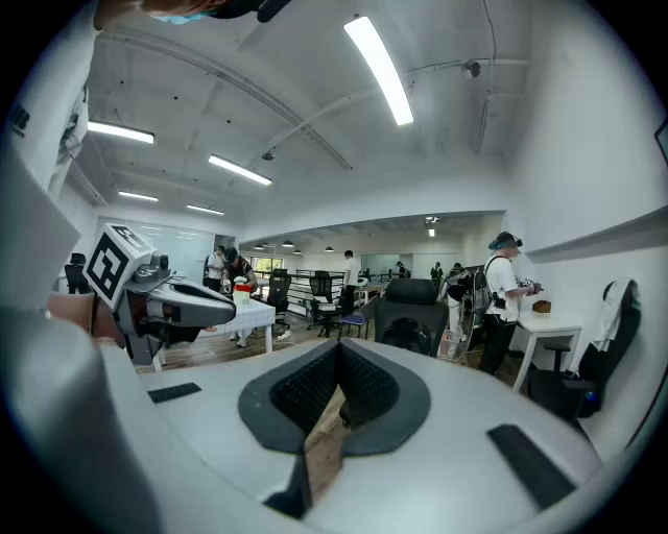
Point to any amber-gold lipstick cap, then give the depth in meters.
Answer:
not in frame
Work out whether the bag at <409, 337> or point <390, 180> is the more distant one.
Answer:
point <390, 180>
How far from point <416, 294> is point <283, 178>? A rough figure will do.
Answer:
about 4.4 metres
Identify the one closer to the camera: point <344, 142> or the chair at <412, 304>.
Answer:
the chair at <412, 304>
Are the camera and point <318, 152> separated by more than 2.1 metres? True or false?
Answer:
true
